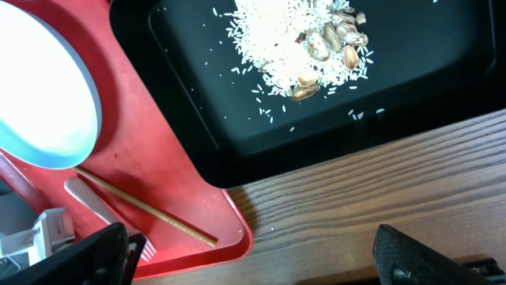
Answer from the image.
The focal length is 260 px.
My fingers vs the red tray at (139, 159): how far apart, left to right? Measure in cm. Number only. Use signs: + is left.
13.4
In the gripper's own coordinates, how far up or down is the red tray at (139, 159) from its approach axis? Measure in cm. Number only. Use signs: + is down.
7.5
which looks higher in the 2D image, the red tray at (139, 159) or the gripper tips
the red tray at (139, 159)
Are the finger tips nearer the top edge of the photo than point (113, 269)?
yes
